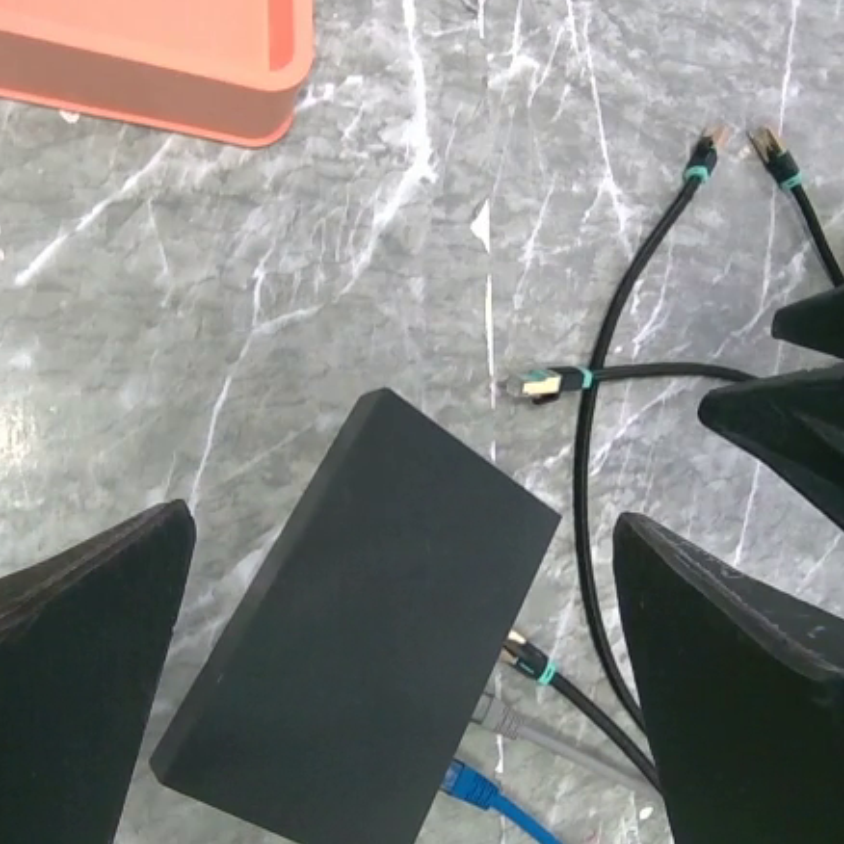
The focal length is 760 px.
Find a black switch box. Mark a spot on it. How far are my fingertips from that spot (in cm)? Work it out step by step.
Where the fingertips would meet: pixel (399, 526), depth ~ 14.9 cm
Black switch box: pixel (322, 719), depth ~ 26.9 cm
Ahead = object depth - fingertip depth = 26.9 - 14.9 = 12.0 cm
Right of the fingertips ~ -3.2 cm
Down from the fingertips ~ 8.4 cm
Total distance = sqrt(ahead**2 + right**2 + down**2) = sqrt(12.0**2 + (-3.2)**2 + 8.4**2) = 15.0 cm
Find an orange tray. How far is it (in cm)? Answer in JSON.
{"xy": [189, 51], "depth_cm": 28.1}
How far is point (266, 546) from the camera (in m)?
0.292
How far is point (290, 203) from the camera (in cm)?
30.8
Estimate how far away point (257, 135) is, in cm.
29.8
